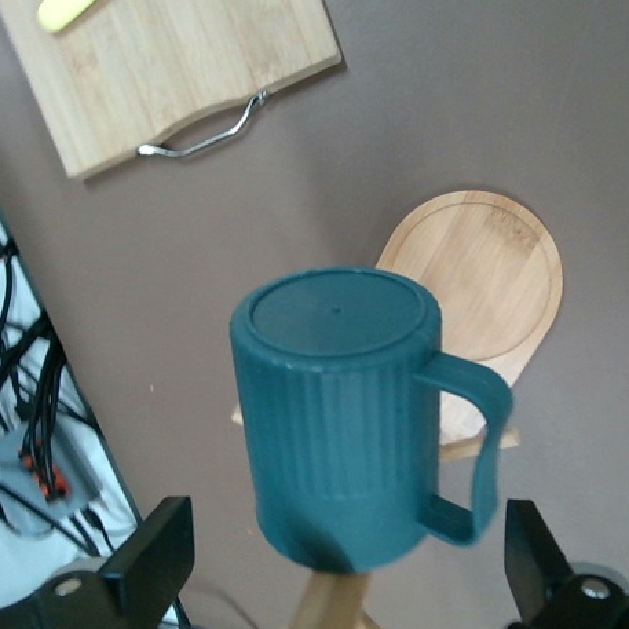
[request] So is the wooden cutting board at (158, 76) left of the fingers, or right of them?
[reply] Left, judging by the image.
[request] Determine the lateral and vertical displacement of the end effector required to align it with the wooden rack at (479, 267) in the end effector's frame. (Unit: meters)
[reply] Move 0.084 meters right and 0.088 meters up.
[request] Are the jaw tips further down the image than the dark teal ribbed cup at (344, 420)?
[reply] Yep.
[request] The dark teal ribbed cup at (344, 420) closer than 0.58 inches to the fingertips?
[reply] Nope.
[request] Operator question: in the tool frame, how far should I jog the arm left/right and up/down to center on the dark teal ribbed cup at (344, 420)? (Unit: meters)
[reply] Move 0.002 meters left and 0.031 meters up.
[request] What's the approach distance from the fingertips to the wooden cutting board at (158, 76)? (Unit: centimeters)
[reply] Close to 26.2 centimeters.
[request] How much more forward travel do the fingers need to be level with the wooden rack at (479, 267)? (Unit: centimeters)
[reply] Close to 24.9 centimeters.
